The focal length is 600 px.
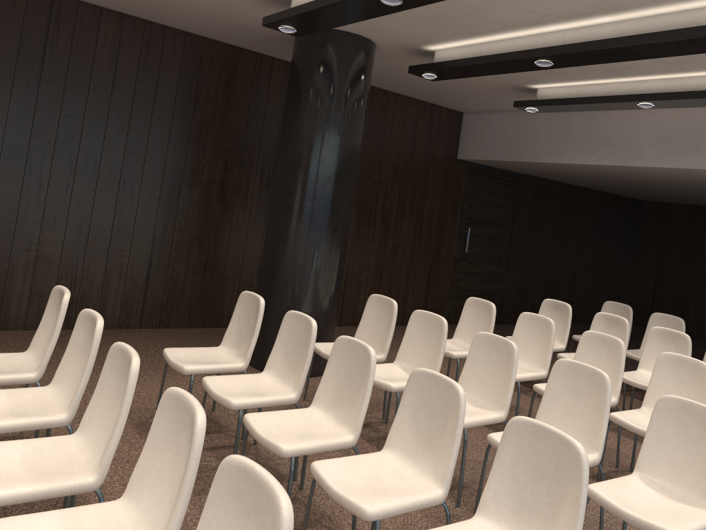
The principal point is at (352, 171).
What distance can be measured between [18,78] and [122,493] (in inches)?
156

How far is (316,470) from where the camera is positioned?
2.61 m

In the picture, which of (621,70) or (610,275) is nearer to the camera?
(621,70)

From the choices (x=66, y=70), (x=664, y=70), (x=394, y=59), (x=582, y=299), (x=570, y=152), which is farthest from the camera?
(x=582, y=299)

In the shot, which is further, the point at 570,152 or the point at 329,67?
the point at 570,152

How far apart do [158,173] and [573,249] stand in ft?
25.0

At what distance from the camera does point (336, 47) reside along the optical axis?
551 cm

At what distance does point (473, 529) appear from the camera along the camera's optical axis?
229 centimetres

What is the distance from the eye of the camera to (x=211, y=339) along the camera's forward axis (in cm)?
625

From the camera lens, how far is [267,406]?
3.38m

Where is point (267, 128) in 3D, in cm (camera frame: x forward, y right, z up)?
(704, -100, 51)

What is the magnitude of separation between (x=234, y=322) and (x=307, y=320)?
33.6 inches

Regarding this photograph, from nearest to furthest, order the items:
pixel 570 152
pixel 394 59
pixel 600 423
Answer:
pixel 600 423
pixel 394 59
pixel 570 152

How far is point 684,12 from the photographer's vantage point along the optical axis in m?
3.91

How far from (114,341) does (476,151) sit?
5.34m

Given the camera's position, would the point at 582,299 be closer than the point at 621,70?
No

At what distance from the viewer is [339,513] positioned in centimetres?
317

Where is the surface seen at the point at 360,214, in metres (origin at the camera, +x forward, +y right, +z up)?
(7.92, 0.09, -0.57)

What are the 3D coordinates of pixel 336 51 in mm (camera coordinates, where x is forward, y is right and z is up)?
(5507, -148, 1094)

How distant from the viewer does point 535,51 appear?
4.65 m

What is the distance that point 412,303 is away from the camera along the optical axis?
8.55 metres

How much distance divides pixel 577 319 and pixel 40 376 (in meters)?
9.79

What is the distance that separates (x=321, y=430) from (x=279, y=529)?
67.5 inches
